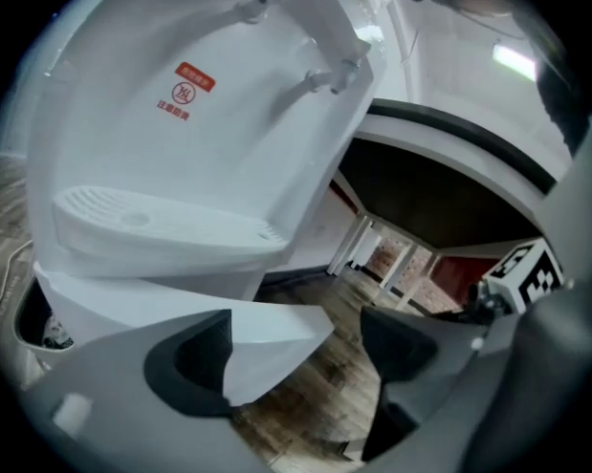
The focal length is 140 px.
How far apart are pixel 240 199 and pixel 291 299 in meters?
0.731

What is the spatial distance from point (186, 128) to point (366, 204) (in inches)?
42.74

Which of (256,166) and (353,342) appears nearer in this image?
(256,166)

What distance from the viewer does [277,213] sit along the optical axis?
201mm

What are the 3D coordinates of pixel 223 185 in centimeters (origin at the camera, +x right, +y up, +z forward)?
(-7.3, 5.2, 13.3)

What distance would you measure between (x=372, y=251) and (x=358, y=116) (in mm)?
2022

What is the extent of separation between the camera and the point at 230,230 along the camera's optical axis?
12.1 cm

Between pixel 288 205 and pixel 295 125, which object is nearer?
pixel 295 125

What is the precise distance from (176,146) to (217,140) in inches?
1.42

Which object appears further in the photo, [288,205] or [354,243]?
[354,243]

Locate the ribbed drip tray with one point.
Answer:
(161, 224)

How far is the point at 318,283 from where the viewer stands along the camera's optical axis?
109.7 centimetres

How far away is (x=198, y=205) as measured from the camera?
0.124m

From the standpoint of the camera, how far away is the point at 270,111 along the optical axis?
12.1 centimetres

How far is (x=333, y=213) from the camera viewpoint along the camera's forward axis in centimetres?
90.2

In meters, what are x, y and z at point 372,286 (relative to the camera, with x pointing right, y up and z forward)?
(0.963, -0.625, 1.635)

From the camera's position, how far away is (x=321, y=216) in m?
0.828

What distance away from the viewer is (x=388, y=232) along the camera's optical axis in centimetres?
135.1
